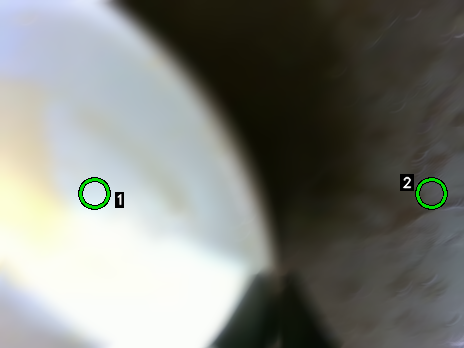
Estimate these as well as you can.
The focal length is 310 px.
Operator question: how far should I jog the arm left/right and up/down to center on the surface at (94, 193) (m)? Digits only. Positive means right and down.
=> -0.070, -0.013
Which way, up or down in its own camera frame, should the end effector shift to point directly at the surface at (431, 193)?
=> up
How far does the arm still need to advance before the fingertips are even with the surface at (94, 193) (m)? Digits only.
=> 0.034
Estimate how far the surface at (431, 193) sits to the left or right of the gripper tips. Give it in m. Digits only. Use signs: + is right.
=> +0.043
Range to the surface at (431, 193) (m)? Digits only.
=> 0.084
